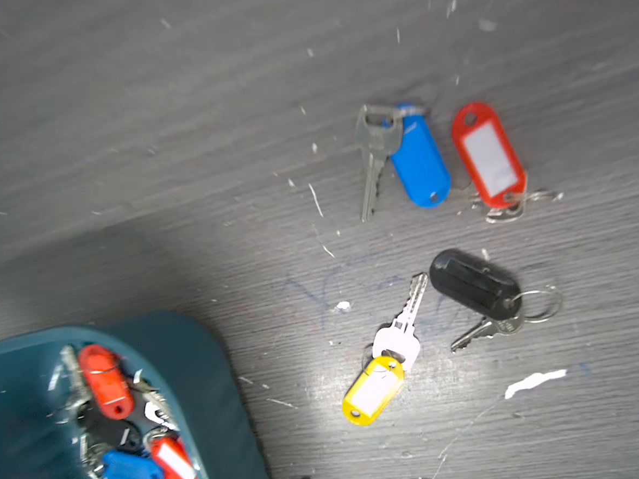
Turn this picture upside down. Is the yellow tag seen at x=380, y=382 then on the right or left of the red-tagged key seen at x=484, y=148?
Right
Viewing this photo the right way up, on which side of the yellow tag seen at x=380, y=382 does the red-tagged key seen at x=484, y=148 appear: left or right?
Right
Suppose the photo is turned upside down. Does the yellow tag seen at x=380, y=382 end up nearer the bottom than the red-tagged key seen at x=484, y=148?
No
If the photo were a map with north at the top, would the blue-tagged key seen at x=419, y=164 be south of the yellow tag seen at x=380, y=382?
No
